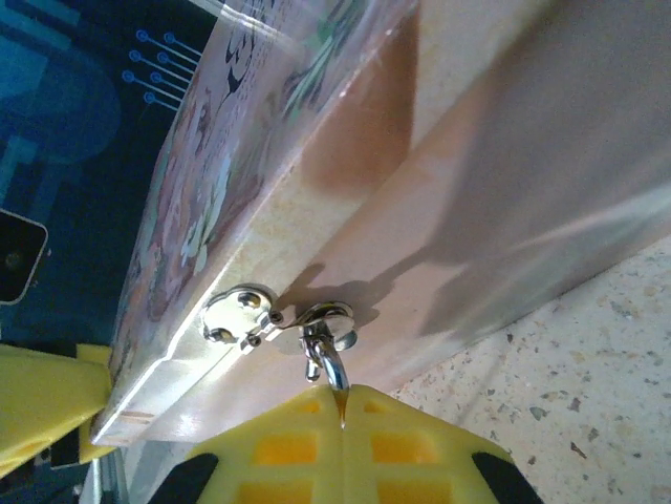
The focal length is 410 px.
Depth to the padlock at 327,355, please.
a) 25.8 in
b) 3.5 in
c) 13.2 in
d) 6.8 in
b
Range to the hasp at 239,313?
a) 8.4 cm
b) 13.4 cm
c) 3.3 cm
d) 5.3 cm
a
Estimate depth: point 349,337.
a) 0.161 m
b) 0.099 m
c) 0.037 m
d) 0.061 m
b
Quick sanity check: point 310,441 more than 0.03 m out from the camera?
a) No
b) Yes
b
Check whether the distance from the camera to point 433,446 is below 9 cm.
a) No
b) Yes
b
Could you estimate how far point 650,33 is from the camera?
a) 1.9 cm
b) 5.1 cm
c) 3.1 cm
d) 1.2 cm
b
